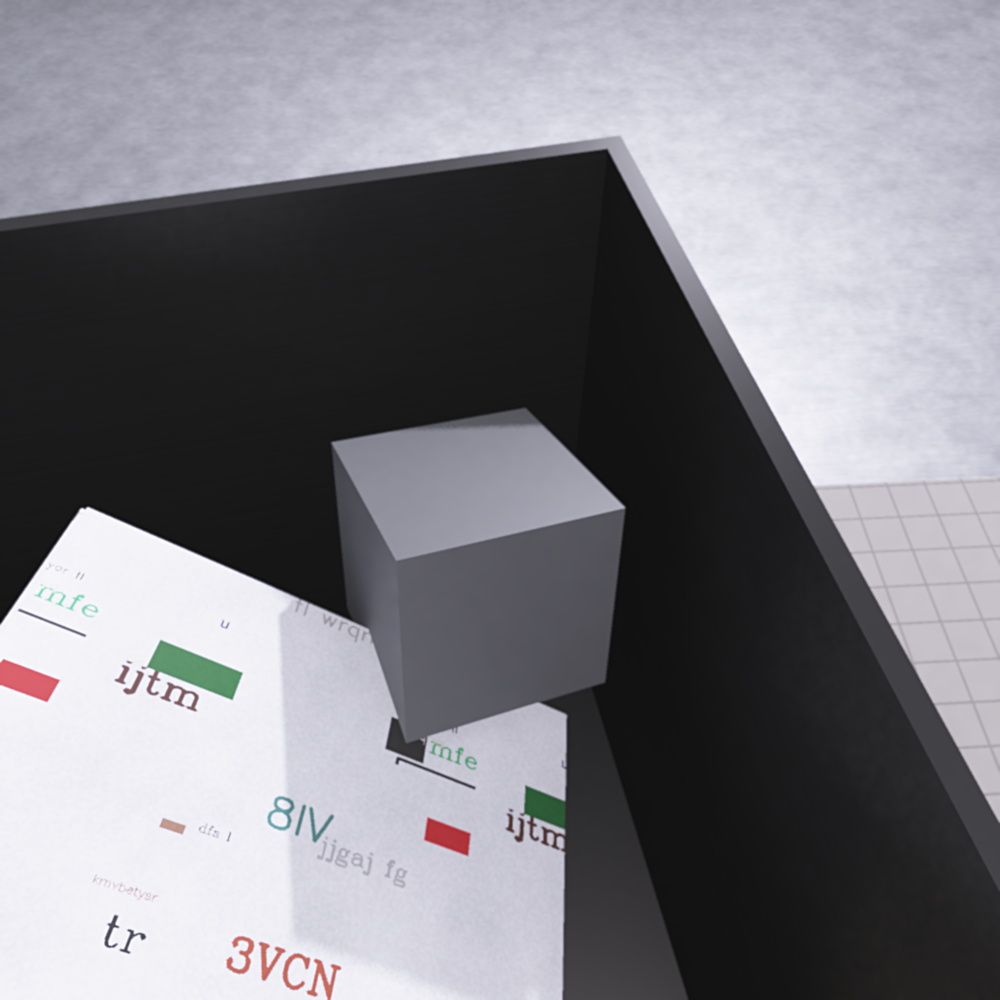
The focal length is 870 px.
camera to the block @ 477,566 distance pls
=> About 16.5 centimetres.
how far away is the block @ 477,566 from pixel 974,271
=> About 160.2 centimetres.
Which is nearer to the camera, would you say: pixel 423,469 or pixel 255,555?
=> Pixel 423,469.
